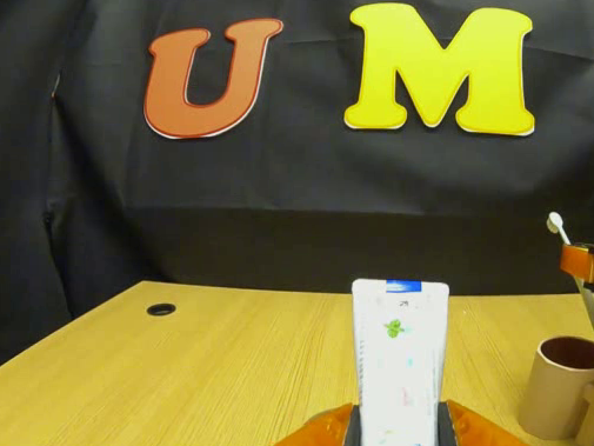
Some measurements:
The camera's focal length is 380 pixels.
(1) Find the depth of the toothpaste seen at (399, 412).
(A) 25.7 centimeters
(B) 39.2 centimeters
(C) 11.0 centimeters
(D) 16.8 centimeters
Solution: C
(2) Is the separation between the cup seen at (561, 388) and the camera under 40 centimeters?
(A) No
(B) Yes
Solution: B
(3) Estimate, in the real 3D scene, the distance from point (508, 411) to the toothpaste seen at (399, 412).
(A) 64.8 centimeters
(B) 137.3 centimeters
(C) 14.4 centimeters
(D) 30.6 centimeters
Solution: D
